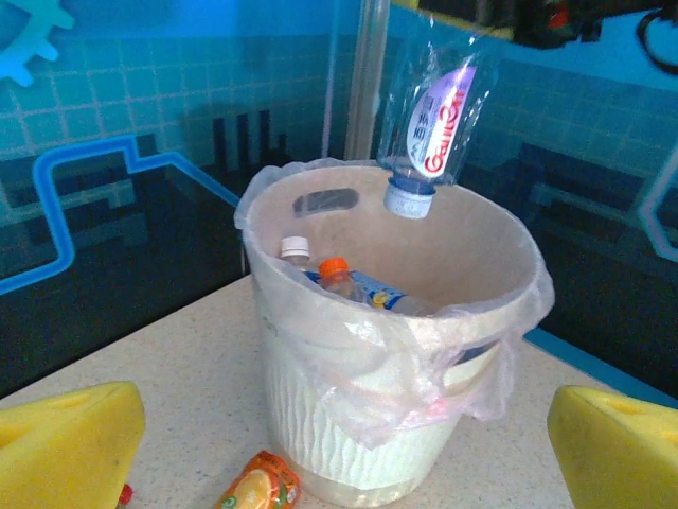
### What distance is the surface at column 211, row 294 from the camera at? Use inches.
28.4 inches.

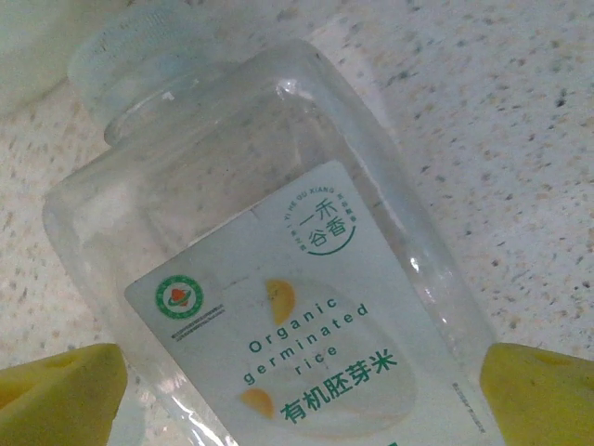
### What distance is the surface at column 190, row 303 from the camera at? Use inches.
3.5 inches.

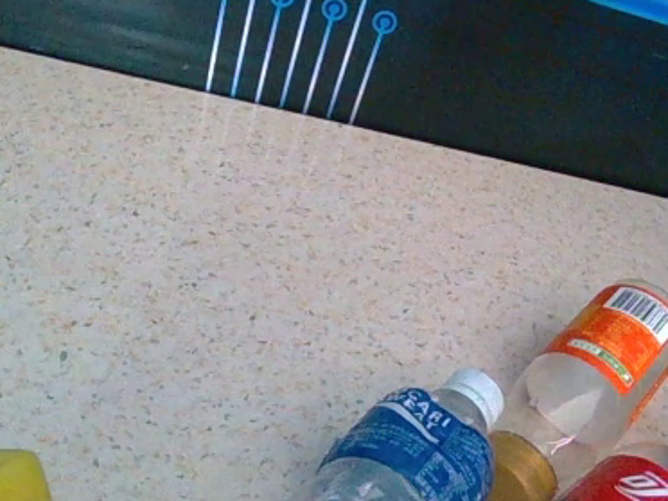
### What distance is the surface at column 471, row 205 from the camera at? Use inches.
19.9 inches.

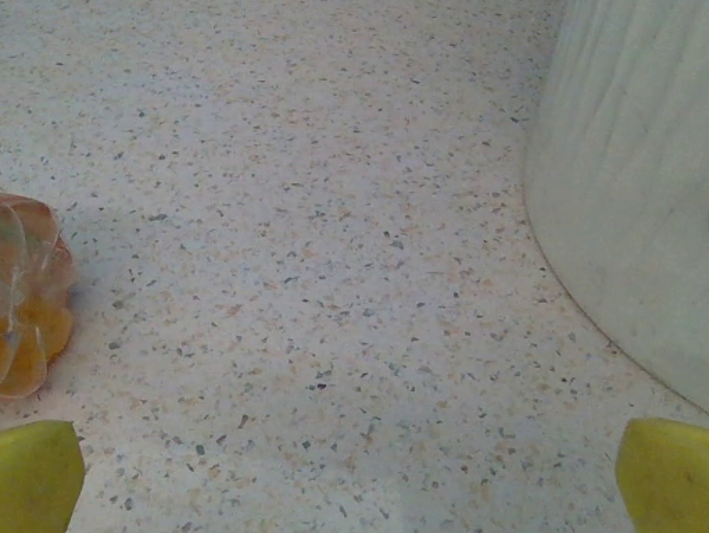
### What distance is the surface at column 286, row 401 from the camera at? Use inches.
7.1 inches.

